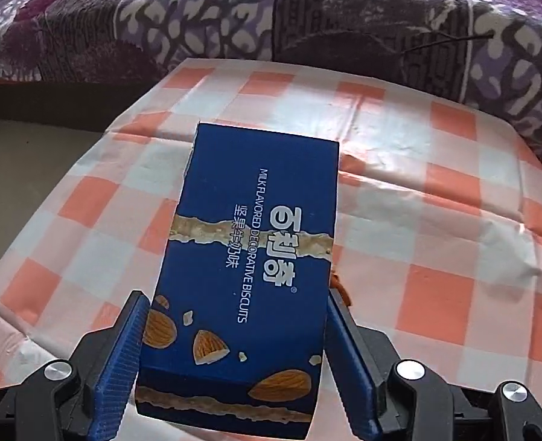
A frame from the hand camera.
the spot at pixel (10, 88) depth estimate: 0.81 m
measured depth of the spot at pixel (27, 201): 0.74 m
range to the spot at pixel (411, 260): 0.28 m
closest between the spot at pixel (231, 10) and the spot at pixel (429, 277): the spot at pixel (429, 277)
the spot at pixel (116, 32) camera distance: 0.54 m
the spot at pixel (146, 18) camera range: 0.51 m
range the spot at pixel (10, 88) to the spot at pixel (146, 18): 0.61 m
